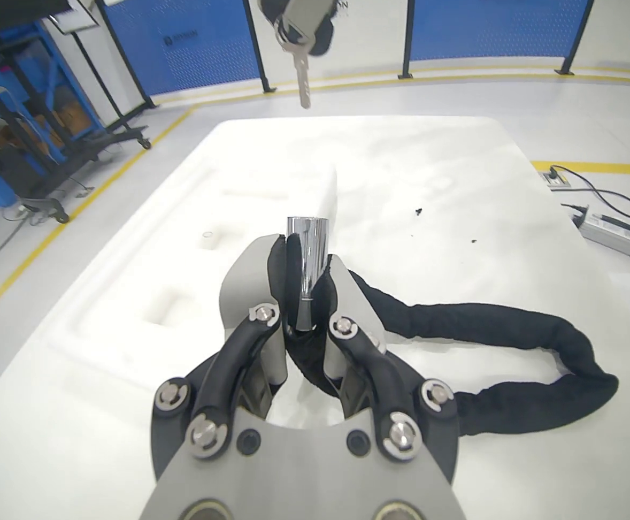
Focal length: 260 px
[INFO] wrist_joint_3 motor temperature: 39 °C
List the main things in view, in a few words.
Gripper, shiny metal cylinder, black fabric-covered loop, white surface, blue panels, power strip

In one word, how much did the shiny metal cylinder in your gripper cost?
Unknown

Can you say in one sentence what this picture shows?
Your gripper holds a shiny metal cylinder above a white surface, with a loop of black fabric-covered material lying beside it and blue panels in the background.

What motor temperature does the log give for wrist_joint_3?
The log gives a motor temperature of 39 °C.

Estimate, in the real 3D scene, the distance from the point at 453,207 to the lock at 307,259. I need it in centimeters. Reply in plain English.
It's about 29.2 cm.

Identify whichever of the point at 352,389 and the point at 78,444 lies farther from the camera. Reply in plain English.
The more distant is the point at 78,444.

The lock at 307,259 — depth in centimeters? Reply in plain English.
Somewhere near 11.5 cm.

